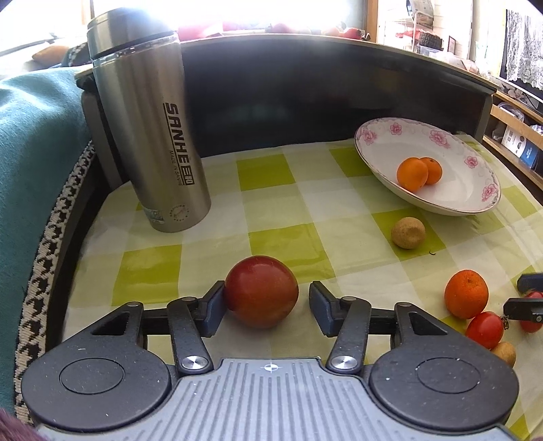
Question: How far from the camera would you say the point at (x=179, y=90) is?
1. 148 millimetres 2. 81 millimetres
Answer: 1

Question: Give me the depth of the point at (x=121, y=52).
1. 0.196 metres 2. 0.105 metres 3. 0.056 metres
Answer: 2

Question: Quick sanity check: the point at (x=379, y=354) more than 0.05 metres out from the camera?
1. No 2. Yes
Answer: 2

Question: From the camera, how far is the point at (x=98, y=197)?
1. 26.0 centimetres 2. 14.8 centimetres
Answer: 1

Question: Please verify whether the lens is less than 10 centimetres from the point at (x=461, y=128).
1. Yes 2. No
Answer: 2

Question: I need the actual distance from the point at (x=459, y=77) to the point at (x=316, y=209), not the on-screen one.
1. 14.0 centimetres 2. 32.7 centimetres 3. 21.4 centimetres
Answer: 2

